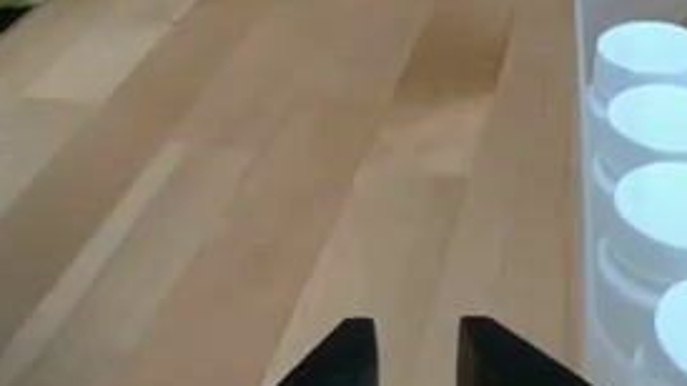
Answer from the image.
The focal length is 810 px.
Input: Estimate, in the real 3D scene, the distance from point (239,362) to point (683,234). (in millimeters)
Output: About 147 mm.
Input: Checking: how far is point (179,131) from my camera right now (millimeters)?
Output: About 387 mm.
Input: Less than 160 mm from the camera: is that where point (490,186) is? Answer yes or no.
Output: No.
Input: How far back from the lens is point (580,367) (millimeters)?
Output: About 268 mm.
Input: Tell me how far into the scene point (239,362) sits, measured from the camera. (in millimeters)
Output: About 276 mm.
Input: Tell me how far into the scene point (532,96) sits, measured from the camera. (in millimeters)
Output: About 395 mm.
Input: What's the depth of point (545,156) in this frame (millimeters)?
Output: About 357 mm.
